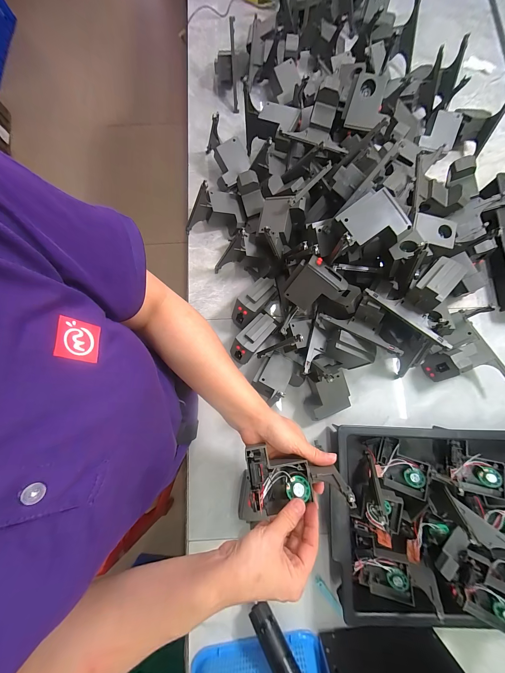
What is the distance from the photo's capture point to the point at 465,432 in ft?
1.352

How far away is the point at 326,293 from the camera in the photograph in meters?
0.396

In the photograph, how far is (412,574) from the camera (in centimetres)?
37.4

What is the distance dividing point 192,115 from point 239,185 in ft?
1.113

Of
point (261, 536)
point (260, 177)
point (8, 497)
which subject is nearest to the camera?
point (8, 497)

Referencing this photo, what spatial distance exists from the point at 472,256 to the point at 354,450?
0.434 meters

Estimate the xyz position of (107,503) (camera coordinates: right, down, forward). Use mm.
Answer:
(-114, 131, 194)

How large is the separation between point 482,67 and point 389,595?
1163 millimetres

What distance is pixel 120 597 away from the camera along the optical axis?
0.230m

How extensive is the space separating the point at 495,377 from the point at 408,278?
0.337 m

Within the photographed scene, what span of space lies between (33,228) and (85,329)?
6.8cm

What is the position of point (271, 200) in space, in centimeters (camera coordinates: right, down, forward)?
(3.5, -25.4, 46.1)

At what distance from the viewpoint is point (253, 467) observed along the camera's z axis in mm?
297

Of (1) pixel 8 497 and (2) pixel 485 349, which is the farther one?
(2) pixel 485 349

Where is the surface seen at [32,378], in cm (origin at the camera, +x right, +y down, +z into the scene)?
(-12.9, 2.4, 14.5)

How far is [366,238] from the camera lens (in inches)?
13.60

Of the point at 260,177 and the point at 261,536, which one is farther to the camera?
the point at 260,177

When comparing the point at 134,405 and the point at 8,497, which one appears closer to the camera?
the point at 8,497

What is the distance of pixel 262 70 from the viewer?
1.886 feet

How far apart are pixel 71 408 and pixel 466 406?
0.631 metres

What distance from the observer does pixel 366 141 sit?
1.376ft

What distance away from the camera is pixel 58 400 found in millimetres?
157

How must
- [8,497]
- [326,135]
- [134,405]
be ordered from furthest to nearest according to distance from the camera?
[326,135], [134,405], [8,497]
